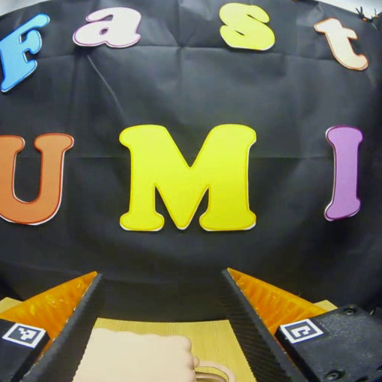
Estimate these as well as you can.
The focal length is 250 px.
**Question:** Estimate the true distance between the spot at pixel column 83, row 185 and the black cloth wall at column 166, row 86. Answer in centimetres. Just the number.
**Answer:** 32.7

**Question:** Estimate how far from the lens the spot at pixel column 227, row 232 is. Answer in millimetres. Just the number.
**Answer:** 520

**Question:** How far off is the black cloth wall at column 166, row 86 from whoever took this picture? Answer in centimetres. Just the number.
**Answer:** 50.0

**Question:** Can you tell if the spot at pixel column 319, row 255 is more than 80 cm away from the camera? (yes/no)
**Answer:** No

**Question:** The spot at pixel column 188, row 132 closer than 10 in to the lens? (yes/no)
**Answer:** No

